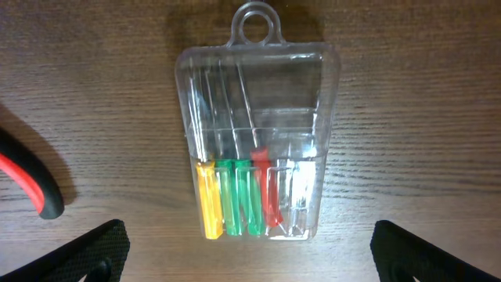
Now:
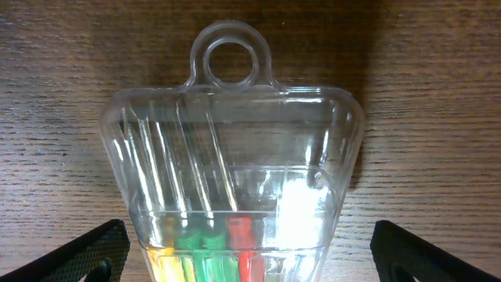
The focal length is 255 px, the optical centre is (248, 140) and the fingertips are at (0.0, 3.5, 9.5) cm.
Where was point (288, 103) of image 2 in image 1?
[293, 57]
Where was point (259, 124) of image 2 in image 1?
[273, 77]
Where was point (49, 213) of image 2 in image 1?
[121, 155]
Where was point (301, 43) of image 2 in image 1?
[299, 19]
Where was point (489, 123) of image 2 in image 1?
[435, 73]
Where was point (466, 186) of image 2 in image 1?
[429, 126]
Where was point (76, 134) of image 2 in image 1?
[148, 89]
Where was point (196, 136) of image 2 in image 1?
[231, 87]
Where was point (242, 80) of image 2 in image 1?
[262, 40]
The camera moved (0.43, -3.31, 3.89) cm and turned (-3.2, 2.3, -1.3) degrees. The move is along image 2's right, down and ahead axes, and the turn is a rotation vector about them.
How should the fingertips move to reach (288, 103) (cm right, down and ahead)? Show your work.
Match in image 1: (293, 57)
Lens distortion: small
Without the rotation = (293, 57) rotated by (3.2, -2.3, 1.3) degrees = (285, 42)
Shift in y = 42 - 103 = -61 px
Pixels from centre = 42 - 140 = -98 px
Depth = (focal length * move down - pixels from centre * move ahead) / shift = (255 * (-3.31) - (-98) * 3.89) / (-61) = (-844.05 - (-381.22)) / (-61) = -462.83 / (-61) = 7.6 cm
Right of the camera = (x - centre x) * depth / focal length = (288 - 248) * 7.6 / 255 = 1.2 cm
Down from the camera = (y - centre y) * depth / focal length = (103 - 140) * 7.6 / 255 = -1.1 cm
Offset = (right, down, depth) - fingertips = (1.2, -1.1, 7.6) - (0.0, 3.5, 9.5) = (1.2, -4.6, -1.9) cm
Would the fingertips close on that exact spot? no
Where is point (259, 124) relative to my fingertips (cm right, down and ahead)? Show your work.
Match in image 1: (273, 77)
Lens distortion: small
Without the rotation = (273, 77) rotated by (3.2, -2.3, 1.3) degrees = (265, 62)
Shift in y = 62 - 124 = -62 px
Pixels from centre = 62 - 140 = -78 px
Depth = (focal length * move down - pixels from centre * move ahead) / shift = (255 * (-3.31) - (-78) * 3.89) / (-62) = (-844.05 - (-303.42)) / (-62) = -540.63 / (-62) = 8.7 cm
Right of the camera = (x - centre x) * depth / focal length = (259 - 248) * 8.7 / 255 = 0.4 cm
Down from the camera = (y - centre y) * depth / focal length = (124 - 140) * 8.7 / 255 = -0.5 cm
Offset = (right, down, depth) - fingertips = (0.4, -0.5, 8.7) - (0.0, 3.5, 9.5) = (0.4, -4.0, -0.8) cm
Would the fingertips close on that exact spot? no
